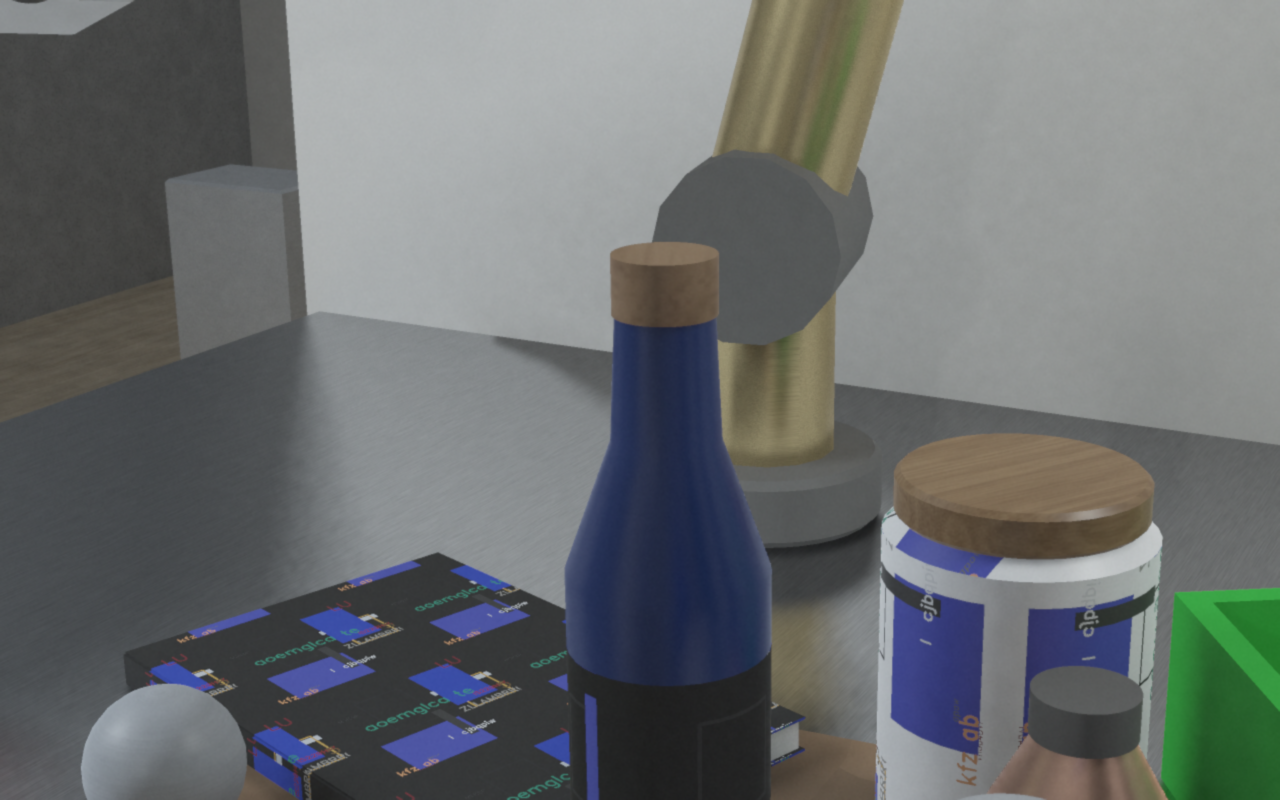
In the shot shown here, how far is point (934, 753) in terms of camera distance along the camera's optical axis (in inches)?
23.33

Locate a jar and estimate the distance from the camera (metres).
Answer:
(1004, 598), 0.566 metres

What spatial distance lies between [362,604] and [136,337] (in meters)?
3.27

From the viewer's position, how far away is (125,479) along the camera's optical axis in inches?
41.08

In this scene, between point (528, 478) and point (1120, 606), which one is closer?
point (1120, 606)

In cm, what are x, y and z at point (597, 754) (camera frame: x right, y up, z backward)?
(-1.2, -10.1, -53.5)

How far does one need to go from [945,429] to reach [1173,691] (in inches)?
17.05

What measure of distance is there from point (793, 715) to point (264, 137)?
13.567 feet

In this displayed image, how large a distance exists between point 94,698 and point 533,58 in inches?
24.02

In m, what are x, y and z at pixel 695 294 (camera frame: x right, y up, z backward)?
(0.015, 0.028, -0.504)

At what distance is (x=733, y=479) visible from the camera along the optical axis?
527mm

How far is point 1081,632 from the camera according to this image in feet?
1.87

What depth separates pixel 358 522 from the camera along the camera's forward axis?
97.3cm

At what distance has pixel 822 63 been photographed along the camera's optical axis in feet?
2.87

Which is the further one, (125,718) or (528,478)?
(528,478)

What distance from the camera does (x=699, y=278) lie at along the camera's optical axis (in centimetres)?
50.4

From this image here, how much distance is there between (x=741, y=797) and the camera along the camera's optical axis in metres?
0.54

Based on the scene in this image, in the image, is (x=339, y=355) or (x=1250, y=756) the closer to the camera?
(x=1250, y=756)
